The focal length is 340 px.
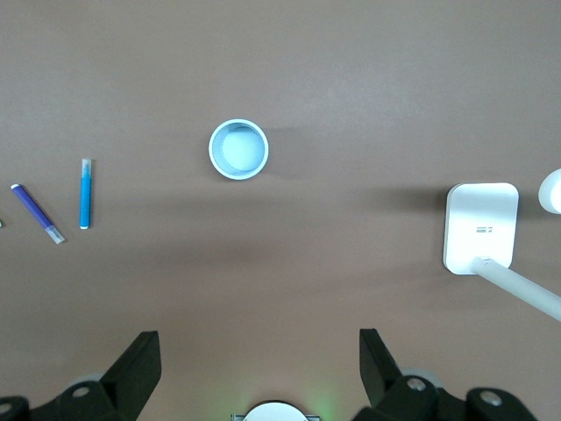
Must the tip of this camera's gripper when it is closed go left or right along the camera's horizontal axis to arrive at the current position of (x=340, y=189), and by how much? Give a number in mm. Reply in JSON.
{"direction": "right", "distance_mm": 116}

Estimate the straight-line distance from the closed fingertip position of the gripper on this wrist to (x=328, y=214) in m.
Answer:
0.473

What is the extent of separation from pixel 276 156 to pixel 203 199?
0.509ft

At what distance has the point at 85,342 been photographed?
0.691 m

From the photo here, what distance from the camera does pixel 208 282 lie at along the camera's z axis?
0.657m

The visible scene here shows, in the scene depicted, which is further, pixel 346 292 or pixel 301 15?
pixel 346 292

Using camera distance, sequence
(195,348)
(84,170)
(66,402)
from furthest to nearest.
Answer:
(195,348) > (84,170) > (66,402)

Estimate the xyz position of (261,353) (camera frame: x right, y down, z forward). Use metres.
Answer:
(-0.042, 0.285, 0.684)

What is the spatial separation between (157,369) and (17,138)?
66.5cm

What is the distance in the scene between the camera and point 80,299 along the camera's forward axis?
0.672 meters

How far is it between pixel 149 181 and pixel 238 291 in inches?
10.53

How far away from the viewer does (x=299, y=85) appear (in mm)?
581

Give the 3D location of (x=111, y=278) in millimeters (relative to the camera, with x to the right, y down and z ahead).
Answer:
(-335, 131, 661)

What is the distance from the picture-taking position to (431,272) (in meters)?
0.639

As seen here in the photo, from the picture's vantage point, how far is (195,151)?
23.93 inches

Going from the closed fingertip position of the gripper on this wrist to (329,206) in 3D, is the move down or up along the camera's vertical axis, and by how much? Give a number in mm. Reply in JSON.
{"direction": "up", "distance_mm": 69}

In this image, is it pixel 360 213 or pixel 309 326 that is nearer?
pixel 360 213

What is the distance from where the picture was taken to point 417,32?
1.830 feet

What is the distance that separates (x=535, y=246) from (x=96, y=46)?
2.829 ft

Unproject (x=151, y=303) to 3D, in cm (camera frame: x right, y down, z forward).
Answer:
(-26.0, 18.1, 66.9)

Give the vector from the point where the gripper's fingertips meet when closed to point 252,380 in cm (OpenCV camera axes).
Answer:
(-5.2, 28.8, 53.3)

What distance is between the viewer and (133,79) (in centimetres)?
58.6

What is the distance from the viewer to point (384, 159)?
60.1cm

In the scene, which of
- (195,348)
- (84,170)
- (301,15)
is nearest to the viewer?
(301,15)

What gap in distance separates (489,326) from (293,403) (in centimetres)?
42.4

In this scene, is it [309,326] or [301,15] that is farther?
[309,326]

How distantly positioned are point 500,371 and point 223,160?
2.234ft
